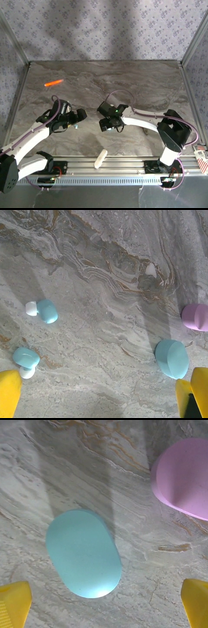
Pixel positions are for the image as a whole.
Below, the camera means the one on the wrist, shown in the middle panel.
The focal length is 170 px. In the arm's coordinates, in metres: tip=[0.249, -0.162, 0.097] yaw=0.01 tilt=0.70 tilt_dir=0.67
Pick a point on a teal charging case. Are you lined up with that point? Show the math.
Teal charging case: pixel (171, 358)
Going straight down, the gripper lands at: (56, 347)
Offset right in the picture: about 0.146 m
Offset up in the picture: about -0.028 m
Picture right, in the arm's axes = (cos(yaw), sin(yaw)) = (cos(0.01), sin(0.01)) = (1.000, 0.010)
Picture up, in the arm's axes = (-sin(yaw), cos(yaw)) = (-0.010, 1.000)
Move = offset right * picture right + offset up * picture up = 0.146 * (1.000, 0.010) + (-0.028) * (-0.010, 1.000) = (0.146, -0.027) m
New position = tip + move = (0.249, -0.162) + (0.146, -0.027) = (0.395, -0.189) m
Distance to move = sqrt(0.146^2 + (-0.027)^2) = 0.148 m
Lined up (within 0.02 m)? 0.148 >= 0.02, so no
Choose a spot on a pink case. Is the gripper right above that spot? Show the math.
Pink case: pixel (198, 317)
Going straight down, the gripper lands at: (56, 347)
Offset right in the picture: about 0.203 m
Offset up in the picture: about 0.024 m
Picture right, in the arm's axes = (cos(yaw), sin(yaw)) = (cos(0.01), sin(0.01)) = (1.000, 0.010)
Picture up, in the arm's axes = (-sin(yaw), cos(yaw)) = (-0.010, 1.000)
Move = offset right * picture right + offset up * picture up = 0.203 * (1.000, 0.010) + 0.024 * (-0.010, 1.000) = (0.203, 0.026) m
New position = tip + move = (0.249, -0.162) + (0.203, 0.026) = (0.452, -0.136) m
Distance to move = sqrt(0.203^2 + 0.026^2) = 0.205 m
Lined up (within 0.02 m)? 0.205 >= 0.02, so no
